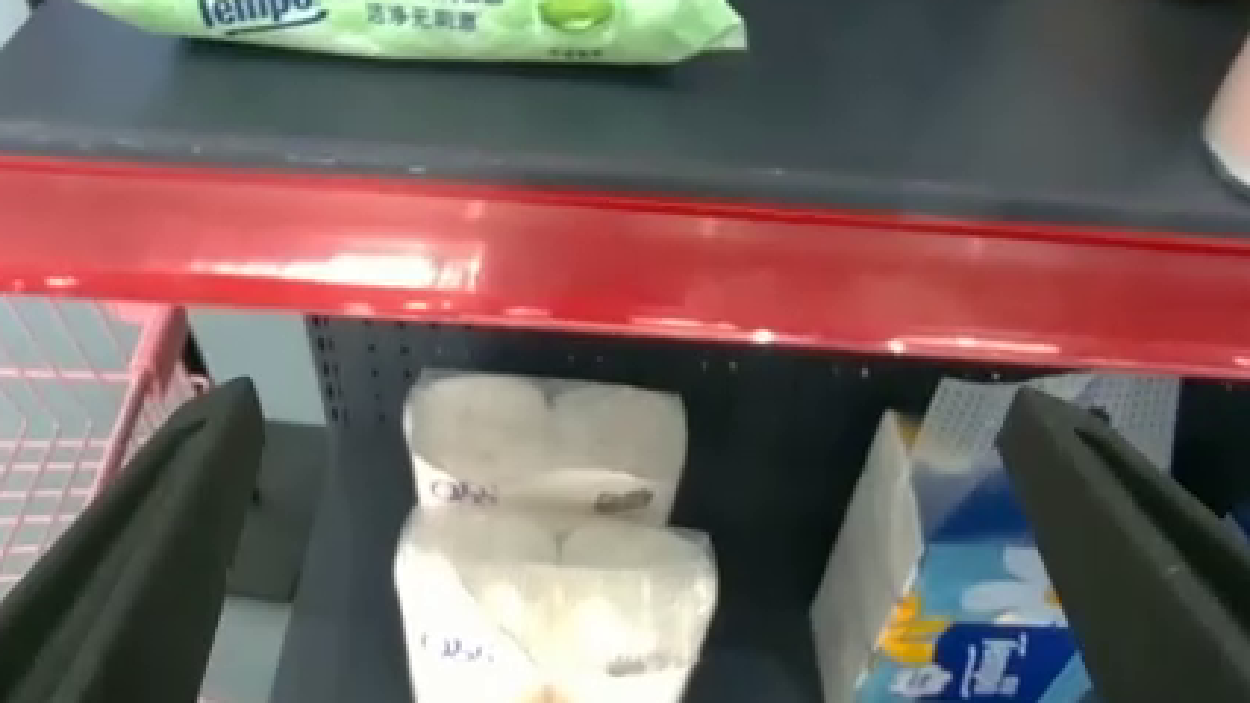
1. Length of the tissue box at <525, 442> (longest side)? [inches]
6.6 inches
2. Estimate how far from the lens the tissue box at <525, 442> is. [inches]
22.6 inches
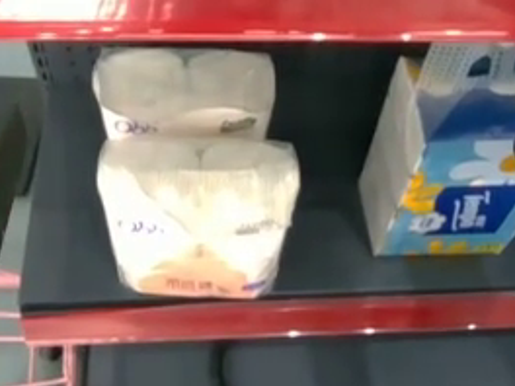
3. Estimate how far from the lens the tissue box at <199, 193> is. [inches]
21.2 inches
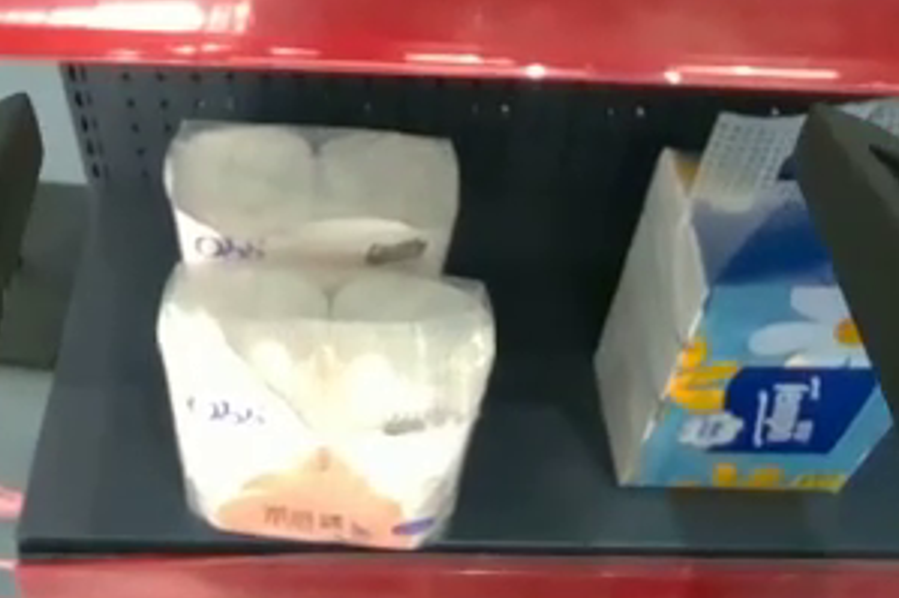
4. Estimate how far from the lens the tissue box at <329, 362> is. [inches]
19.5 inches
